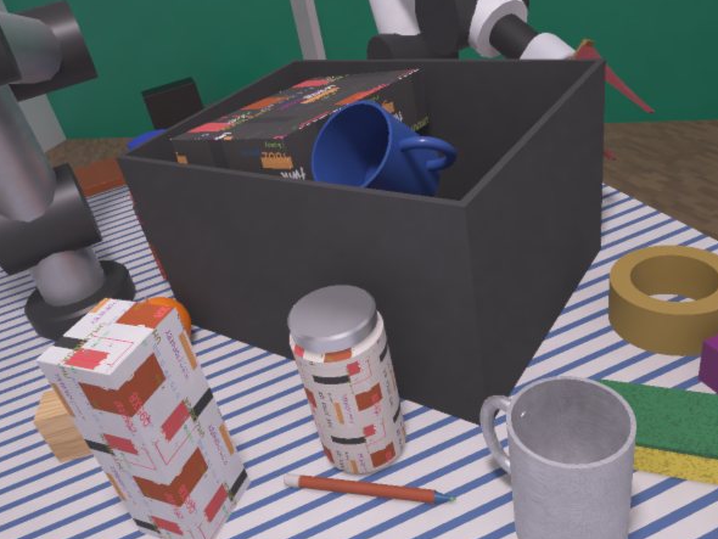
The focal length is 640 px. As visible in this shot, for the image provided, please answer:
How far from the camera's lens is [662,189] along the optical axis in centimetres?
245.5

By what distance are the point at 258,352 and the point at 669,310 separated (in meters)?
0.41

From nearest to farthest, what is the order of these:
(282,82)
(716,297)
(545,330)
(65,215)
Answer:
1. (716,297)
2. (545,330)
3. (65,215)
4. (282,82)

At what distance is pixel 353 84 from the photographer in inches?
28.18

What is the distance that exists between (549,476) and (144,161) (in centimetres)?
47.3

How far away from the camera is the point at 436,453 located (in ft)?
1.79

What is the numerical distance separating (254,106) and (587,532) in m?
0.54

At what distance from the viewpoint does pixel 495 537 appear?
1.551ft

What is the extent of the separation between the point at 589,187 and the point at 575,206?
43mm

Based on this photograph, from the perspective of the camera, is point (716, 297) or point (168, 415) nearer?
point (168, 415)

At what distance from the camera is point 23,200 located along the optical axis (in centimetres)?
70.7

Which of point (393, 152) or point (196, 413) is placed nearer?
point (196, 413)

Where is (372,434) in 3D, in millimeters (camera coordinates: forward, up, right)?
(514, -133, 11)

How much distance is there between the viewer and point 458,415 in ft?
1.88

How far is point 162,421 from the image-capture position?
0.45 m

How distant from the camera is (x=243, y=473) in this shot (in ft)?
1.79

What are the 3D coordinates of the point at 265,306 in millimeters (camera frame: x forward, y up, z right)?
(655, -37, -95)
